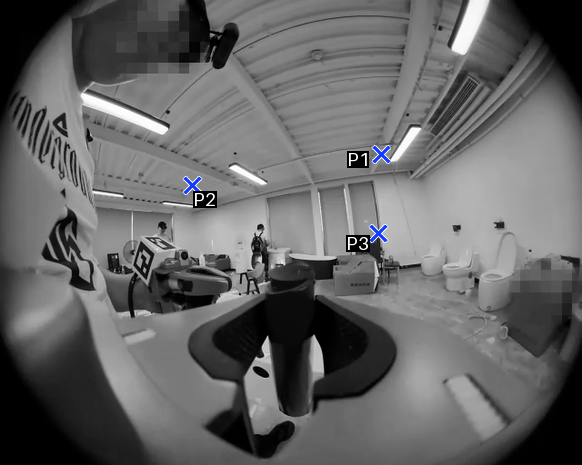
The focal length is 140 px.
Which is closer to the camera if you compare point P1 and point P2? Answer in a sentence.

In the comparison between point P1 and point P2, the closer to the camera is point P1.

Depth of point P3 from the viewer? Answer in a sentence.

Measured from the camera, point P3 is 3.6 meters away.

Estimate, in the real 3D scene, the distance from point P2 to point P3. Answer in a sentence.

Point P2 and point P3 are 5.7 meters apart.

